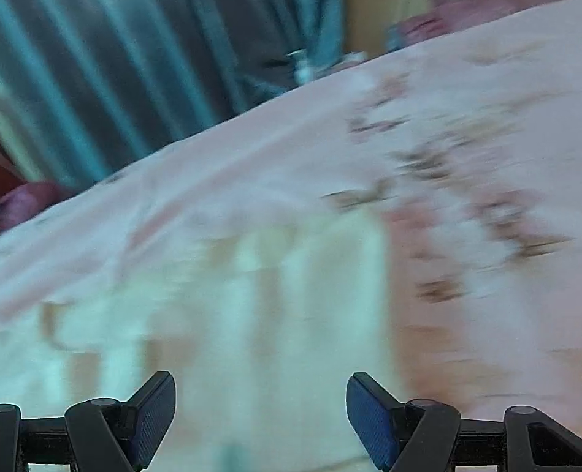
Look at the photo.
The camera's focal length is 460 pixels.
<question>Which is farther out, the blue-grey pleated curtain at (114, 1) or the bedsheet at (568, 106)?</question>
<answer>Looks like the blue-grey pleated curtain.</answer>
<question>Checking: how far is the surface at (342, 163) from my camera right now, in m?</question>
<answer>About 0.365 m from the camera.</answer>
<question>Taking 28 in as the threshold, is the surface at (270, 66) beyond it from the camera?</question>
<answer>yes</answer>
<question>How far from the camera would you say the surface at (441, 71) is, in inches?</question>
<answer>Around 16.7 in.</answer>
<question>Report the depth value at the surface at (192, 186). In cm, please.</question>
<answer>41.9 cm.</answer>
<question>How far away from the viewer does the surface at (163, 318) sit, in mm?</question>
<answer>It's about 292 mm away.</answer>
